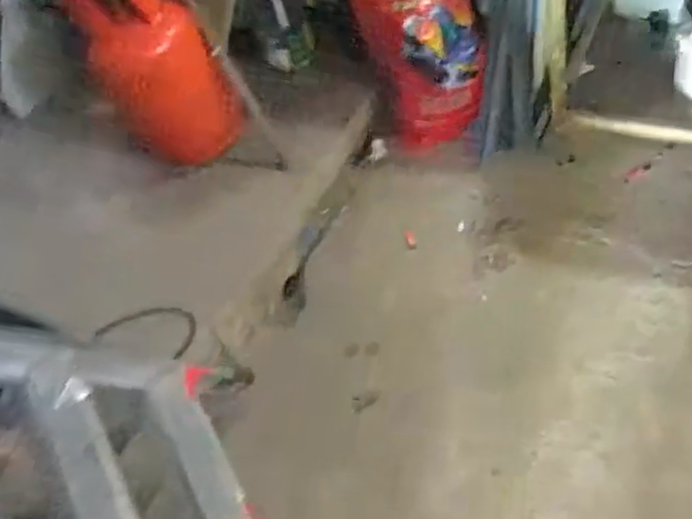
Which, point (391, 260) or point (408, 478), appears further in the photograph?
point (391, 260)

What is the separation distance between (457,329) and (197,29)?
967 millimetres

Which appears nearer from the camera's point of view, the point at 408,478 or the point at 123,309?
the point at 408,478

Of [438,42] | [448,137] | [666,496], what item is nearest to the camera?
[666,496]

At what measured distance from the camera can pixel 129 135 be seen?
199.4 cm

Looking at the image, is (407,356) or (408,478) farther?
(407,356)

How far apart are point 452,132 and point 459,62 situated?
0.204m

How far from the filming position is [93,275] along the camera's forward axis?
2.135 m

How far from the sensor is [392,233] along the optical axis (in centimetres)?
181.4

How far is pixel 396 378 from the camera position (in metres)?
1.724

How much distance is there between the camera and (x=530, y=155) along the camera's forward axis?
6.339 feet

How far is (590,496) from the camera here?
1366 millimetres

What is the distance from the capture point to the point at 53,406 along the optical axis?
119.4 centimetres

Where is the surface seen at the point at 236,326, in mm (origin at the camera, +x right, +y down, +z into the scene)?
(-251, 158, 1809)

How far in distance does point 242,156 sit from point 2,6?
66.8 centimetres

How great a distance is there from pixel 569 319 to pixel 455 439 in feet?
1.463

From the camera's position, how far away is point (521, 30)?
176.8 cm

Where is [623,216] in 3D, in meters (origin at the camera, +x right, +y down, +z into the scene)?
(0.800, -0.121, 1.928)

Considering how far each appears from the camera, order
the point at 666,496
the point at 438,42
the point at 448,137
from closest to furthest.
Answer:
the point at 666,496 → the point at 438,42 → the point at 448,137

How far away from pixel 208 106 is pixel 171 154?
7.12 inches

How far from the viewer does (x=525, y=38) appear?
5.810 ft

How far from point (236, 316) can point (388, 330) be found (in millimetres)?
382

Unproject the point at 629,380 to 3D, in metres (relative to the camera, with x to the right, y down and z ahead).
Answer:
(0.622, 0.267, 1.480)
